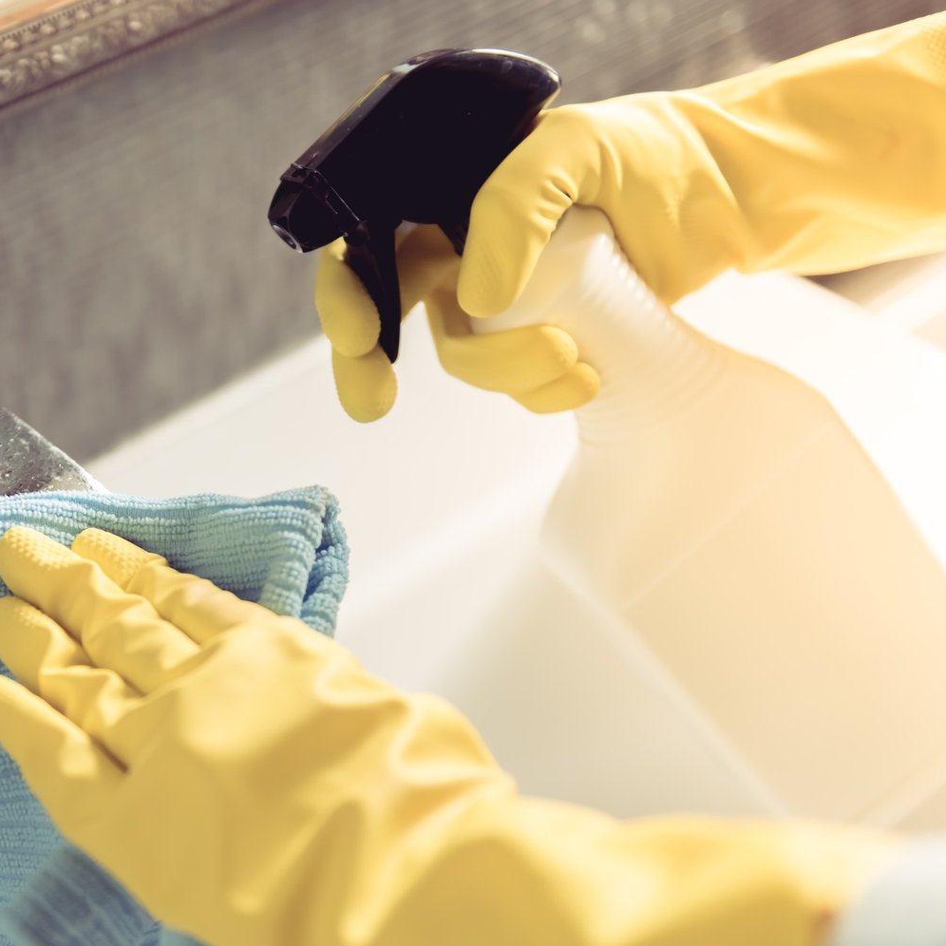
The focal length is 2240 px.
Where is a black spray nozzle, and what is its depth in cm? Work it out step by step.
Position in the image: (410, 160)
Endpoints: (294, 249), (529, 57)
Apparent size = sqrt((529 - 294)^2 + (249 - 57)^2) = 303 px
True size: about 9.2 cm
Distance = focal length * true size / apparent size = 2240 * 9.2 / 303 = 68.0 cm
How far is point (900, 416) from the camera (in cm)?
92.3
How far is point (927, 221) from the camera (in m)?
0.818
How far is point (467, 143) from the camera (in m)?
0.696
